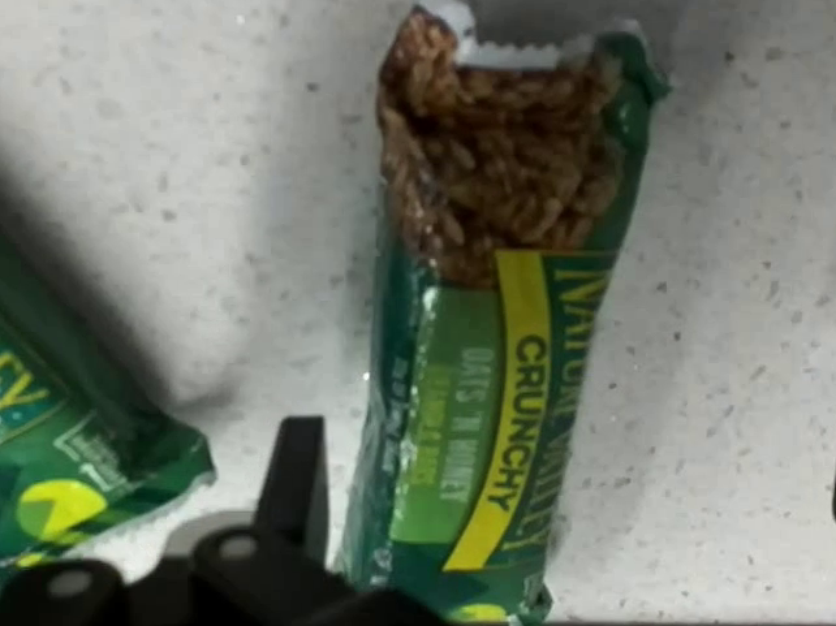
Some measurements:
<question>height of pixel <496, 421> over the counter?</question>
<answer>Its height is 0.026 m.</answer>
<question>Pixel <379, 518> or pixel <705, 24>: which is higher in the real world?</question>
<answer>It's pixel <379, 518>.</answer>
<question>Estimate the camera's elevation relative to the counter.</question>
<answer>The camera is at 0.155 m.</answer>
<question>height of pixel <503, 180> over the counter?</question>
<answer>Its height is 0.023 m.</answer>
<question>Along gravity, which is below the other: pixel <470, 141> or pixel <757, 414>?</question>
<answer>It's pixel <757, 414>.</answer>
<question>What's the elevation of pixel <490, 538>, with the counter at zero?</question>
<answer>Its height is 0.026 m.</answer>
